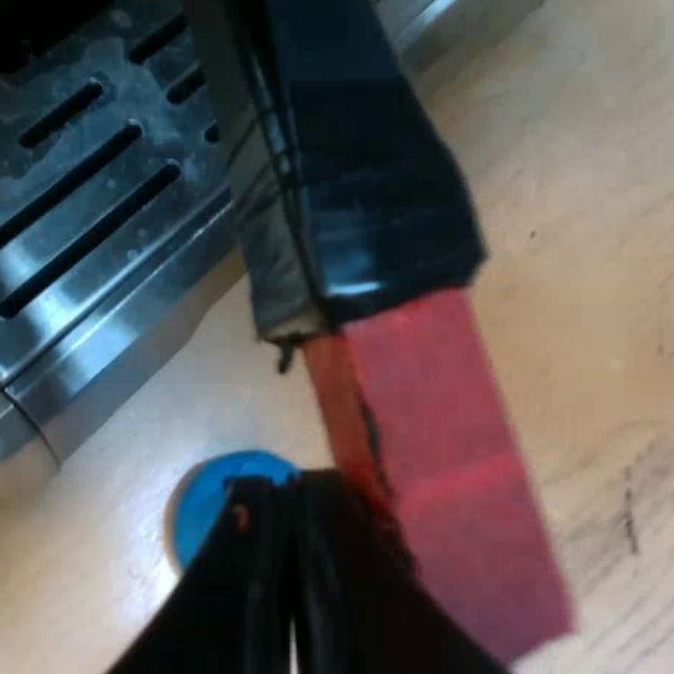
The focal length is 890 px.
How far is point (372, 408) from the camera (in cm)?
10.3
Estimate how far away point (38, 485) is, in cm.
26.3
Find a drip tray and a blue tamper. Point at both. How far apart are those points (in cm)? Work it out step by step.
Drip tray: pixel (49, 203), depth ≈ 24.1 cm
Blue tamper: pixel (203, 501), depth ≈ 27.9 cm
Difference in the image plane ≈ 9.6 cm
Depth difference = 27.9 - 24.1 = 3.8 cm
Straight-line distance = sqrt(difference in the image plane^2 + depth difference^2) = sqrt(9.6^2 + 3.8^2) = 10.3 cm
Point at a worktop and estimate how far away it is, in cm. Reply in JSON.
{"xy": [607, 175], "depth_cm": 37.0}
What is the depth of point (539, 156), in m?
0.362
